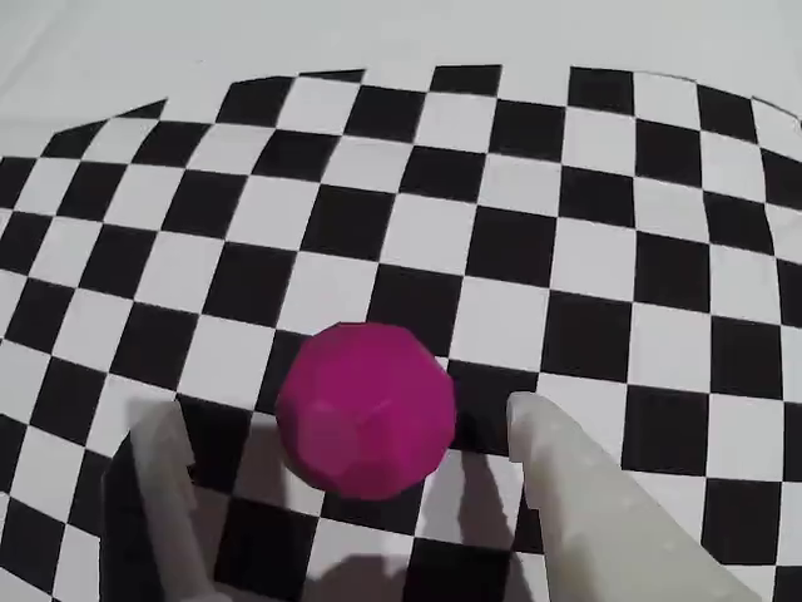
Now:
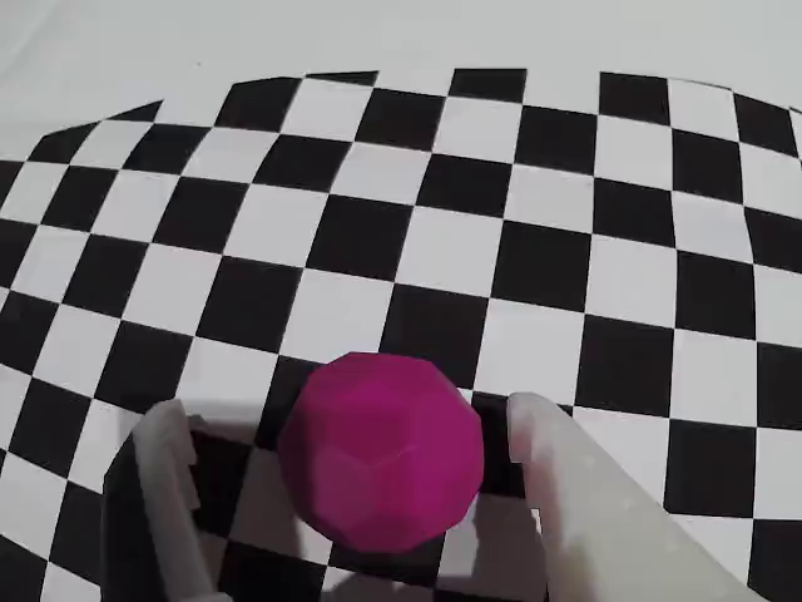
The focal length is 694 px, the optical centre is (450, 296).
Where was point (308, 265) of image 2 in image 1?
[302, 248]
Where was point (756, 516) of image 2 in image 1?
[708, 474]
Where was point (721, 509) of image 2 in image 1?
[675, 467]
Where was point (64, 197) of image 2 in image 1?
[77, 190]
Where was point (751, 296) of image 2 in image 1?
[706, 273]
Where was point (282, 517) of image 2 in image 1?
[280, 473]
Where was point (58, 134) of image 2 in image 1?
[68, 132]
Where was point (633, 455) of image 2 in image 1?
[593, 417]
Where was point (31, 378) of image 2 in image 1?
[51, 356]
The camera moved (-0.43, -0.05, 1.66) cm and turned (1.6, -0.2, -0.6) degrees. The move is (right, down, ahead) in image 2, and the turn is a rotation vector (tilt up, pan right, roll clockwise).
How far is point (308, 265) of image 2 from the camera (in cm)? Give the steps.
In image 1: (302, 248)
Lens distortion: small
Without the rotation = (302, 248) rotated by (-1.6, 0.2, 0.6) degrees = (305, 266)
Shift in x = 305 - 308 = -3 px, too small to triangulate
Depth by eye ~ 14.7 cm
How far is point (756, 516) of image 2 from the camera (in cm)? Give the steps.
In image 1: (708, 474)
Lens distortion: too large to triangulate
Depth by eye ~ 11.7 cm
